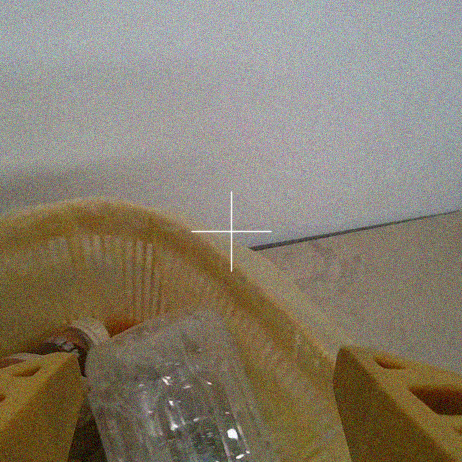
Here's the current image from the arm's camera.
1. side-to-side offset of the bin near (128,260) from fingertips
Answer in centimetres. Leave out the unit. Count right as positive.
-4.3
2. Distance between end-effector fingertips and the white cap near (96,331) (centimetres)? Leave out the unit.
16.8
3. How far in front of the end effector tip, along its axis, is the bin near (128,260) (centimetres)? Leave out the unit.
11.6
